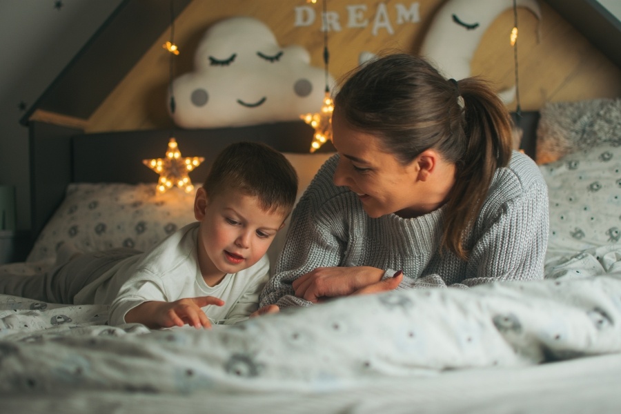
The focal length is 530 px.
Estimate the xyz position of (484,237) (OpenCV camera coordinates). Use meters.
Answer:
(0.36, 0.06, 1.09)

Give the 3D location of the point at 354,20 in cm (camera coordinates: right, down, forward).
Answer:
(19, -82, 233)

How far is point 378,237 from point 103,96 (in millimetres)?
1778

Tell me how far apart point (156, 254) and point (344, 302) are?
730 mm

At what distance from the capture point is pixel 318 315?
0.57 meters

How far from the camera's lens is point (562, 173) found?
1.77 meters

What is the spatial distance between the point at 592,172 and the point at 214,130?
4.72ft

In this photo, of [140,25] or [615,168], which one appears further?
[140,25]

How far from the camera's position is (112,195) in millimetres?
2143

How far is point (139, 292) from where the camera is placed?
1103mm

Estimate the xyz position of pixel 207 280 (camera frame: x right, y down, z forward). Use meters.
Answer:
(-0.25, 0.18, 1.30)

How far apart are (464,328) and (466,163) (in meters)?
0.61

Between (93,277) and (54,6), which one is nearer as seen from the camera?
(93,277)

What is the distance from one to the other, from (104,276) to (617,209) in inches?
58.4

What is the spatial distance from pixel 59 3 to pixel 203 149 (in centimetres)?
108

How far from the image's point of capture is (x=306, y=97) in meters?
2.20

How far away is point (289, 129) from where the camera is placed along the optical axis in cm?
217

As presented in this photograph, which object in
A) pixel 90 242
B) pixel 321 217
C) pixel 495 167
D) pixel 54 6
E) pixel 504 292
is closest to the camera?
pixel 504 292

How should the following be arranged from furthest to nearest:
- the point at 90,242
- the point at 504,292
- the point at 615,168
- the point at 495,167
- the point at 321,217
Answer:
the point at 90,242 > the point at 615,168 > the point at 321,217 > the point at 495,167 > the point at 504,292

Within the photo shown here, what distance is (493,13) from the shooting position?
214 cm

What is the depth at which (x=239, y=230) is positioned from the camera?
1.19m

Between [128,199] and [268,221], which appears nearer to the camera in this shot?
[268,221]

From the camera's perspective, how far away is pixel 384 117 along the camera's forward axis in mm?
1007
